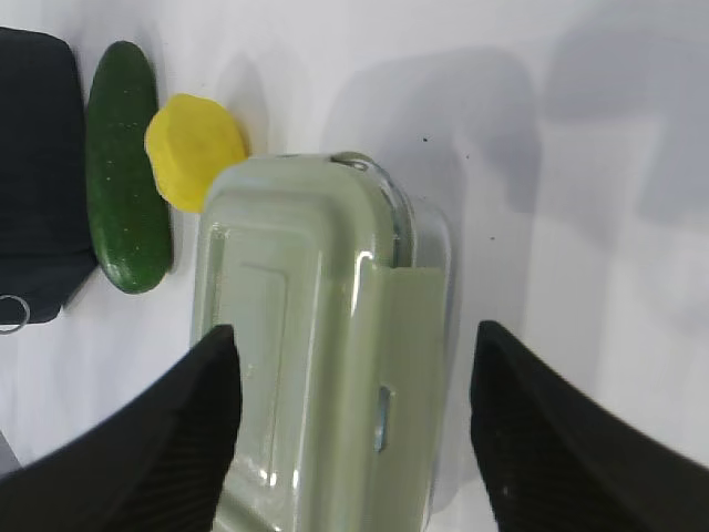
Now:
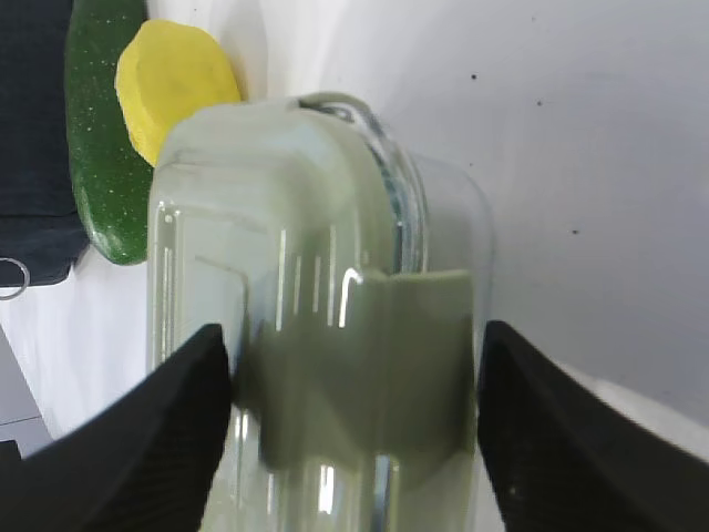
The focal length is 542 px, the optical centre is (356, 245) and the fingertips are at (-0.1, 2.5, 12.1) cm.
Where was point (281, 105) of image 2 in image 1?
[319, 160]
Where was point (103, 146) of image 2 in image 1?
[120, 193]
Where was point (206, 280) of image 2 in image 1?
[250, 280]
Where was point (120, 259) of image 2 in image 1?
[130, 288]
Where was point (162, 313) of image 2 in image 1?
[212, 306]
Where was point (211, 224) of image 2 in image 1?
[256, 239]
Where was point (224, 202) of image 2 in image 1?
[269, 221]
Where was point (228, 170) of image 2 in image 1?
[272, 199]
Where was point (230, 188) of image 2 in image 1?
[275, 212]
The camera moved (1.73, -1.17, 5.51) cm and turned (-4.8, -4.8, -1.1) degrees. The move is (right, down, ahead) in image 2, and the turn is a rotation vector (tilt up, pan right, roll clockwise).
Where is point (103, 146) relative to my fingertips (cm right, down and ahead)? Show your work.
Same point in image 1: (120, 193)
Lens distortion: small
Corrected for the turn = (120, 193) rotated by (4.8, 4.8, 1.1) degrees = (171, 145)
Disparity in x = 171 - 103 = 68 px
Pixels from centre = 171 - 356 = -185 px
Depth = (focal length * move right - pixels from centre * move ahead) / disparity = (542 * 1.73 - (-185) * 5.51) / 68 = (937.66 - (-1019.35)) / 68 = 1957.01 / 68 = 28.8 cm
Right of the camera: about -13.3 cm
Down from the camera: about -5.2 cm
From the fingertips = (right, down, depth) - fingertips = (-13.3, -5.2, 28.8) - (-0.1, 2.5, 12.1) = (-13.2, -7.7, 16.7) cm
Would closing now pinch that exact spot? no
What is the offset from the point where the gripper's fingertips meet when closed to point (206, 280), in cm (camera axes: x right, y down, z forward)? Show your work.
Same point in image 1: (250, 280)
Lens distortion: small
Corrected for the turn = (250, 280) rotated by (4.8, 4.8, 1.1) degrees = (296, 233)
Disparity in x = 296 - 206 = 90 px
Pixels from centre = 296 - 356 = -60 px
Depth = (focal length * move right - pixels from centre * move ahead) / disparity = (542 * 1.73 - (-60) * 5.51) / 90 = (937.66 - (-330.6)) / 90 = 1268.26 / 90 = 14.1 cm
Right of the camera = (x - centre x) * depth / focal length = (206 - 356) * 14.1 / 542 = -3.9 cm
Down from the camera = (y - centre y) * depth / focal length = (280 - 245) * 14.1 / 542 = 0.9 cm
From the fingertips = (right, down, depth) - fingertips = (-3.9, 0.9, 14.1) - (-0.1, 2.5, 12.1) = (-3.8, -1.6, 2.0) cm
Would closing now pinch that exact spot? no
